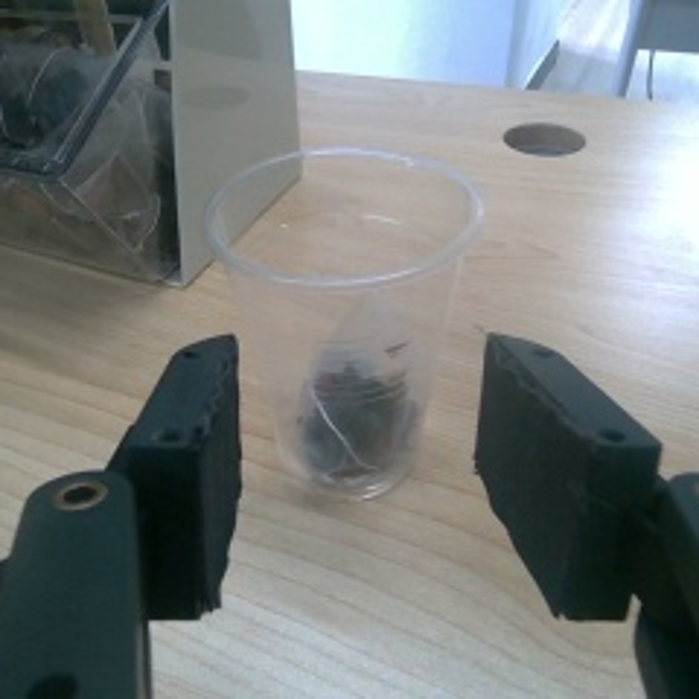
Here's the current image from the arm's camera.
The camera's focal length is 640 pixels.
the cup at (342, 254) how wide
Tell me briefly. Something like 56 millimetres.
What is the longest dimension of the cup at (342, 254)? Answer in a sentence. It comes to about 95 millimetres.
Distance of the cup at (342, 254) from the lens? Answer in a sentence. The cup at (342, 254) sits about 199 millimetres away.
